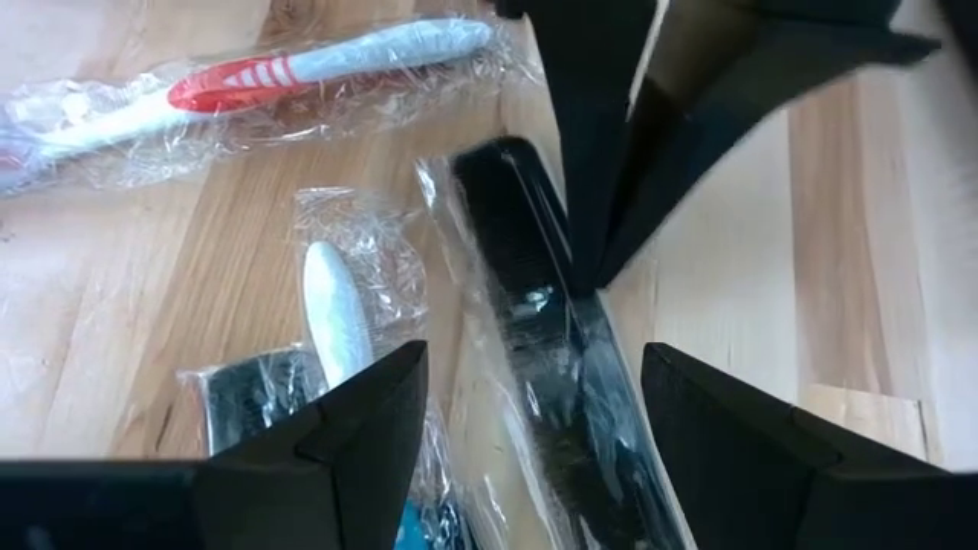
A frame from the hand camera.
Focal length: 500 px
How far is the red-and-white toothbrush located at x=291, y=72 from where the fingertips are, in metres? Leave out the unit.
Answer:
0.104
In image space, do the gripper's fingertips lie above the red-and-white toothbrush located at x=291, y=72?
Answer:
no
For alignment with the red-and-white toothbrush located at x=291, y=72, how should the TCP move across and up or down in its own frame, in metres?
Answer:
left by 0.066, up by 0.061
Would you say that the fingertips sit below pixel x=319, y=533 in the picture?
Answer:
no
